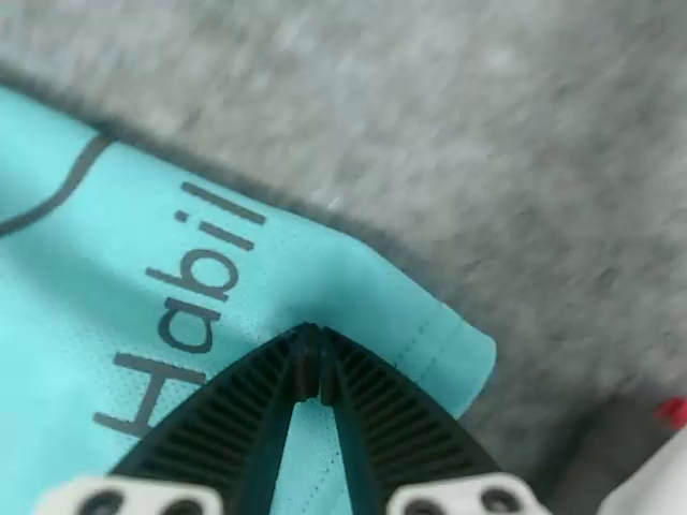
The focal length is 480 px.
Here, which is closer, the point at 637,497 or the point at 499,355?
the point at 637,497

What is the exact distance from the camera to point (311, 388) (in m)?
0.11

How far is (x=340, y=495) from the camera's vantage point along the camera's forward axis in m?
0.12

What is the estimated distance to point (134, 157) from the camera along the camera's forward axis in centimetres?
10.3

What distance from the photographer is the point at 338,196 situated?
111 mm

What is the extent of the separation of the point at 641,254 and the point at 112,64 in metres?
0.13

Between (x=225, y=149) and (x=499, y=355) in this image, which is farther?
(x=499, y=355)

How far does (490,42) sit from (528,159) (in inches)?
1.08

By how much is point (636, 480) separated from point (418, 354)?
0.05 m

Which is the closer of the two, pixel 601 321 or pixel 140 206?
pixel 140 206

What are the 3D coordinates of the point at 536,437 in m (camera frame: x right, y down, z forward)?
(0.050, 0.049, 0.133)

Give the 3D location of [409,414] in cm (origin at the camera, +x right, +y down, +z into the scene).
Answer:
(1.1, 3.1, 9.5)

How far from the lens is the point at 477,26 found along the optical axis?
10.4cm

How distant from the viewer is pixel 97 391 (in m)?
0.11

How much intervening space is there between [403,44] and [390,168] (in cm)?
2.6

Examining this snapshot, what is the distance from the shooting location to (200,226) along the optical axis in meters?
0.11

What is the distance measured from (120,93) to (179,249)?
34 mm

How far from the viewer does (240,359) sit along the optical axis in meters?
0.10

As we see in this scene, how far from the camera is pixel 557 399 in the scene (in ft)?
0.43

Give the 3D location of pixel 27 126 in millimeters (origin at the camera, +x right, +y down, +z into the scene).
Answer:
(-67, -27, 99)

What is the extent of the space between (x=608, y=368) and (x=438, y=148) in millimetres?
75
